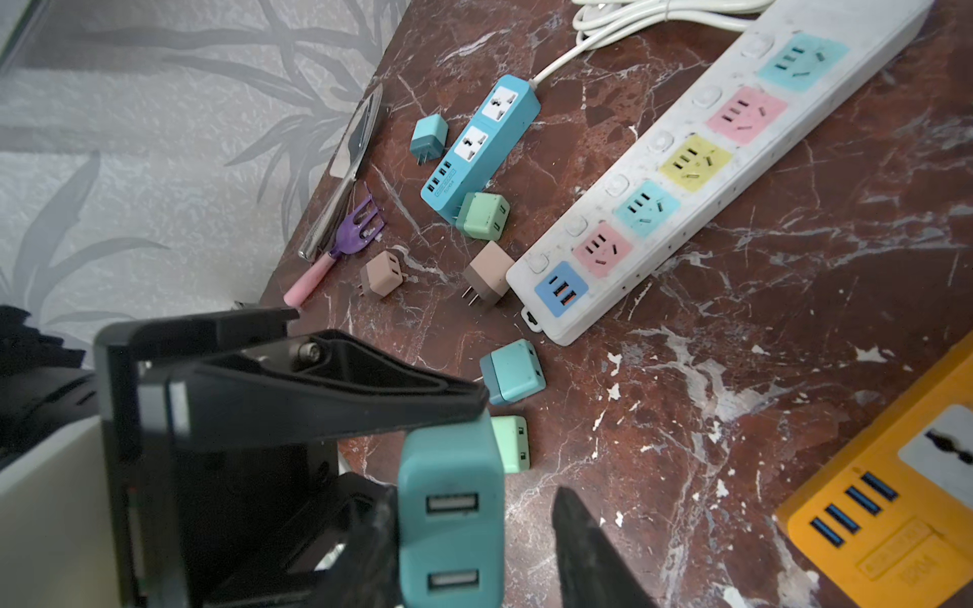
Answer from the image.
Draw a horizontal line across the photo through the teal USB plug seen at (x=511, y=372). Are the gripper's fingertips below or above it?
In the photo, the gripper's fingertips are below the teal USB plug seen at (x=511, y=372).

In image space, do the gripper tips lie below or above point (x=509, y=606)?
The gripper tips appear above point (x=509, y=606) in the photo.

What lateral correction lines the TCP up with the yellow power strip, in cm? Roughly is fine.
Roughly 19 cm right.

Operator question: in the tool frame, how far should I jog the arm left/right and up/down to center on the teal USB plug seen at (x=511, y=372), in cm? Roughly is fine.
To center the teal USB plug seen at (x=511, y=372) on the tool axis, the gripper moves 3 cm right and 9 cm down.

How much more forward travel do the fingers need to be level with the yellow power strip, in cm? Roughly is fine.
4 cm forward.

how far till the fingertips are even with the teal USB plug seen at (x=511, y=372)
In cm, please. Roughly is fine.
The teal USB plug seen at (x=511, y=372) is 17 cm ahead.

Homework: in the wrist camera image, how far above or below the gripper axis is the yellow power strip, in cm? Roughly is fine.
Shift 7 cm down to line up.

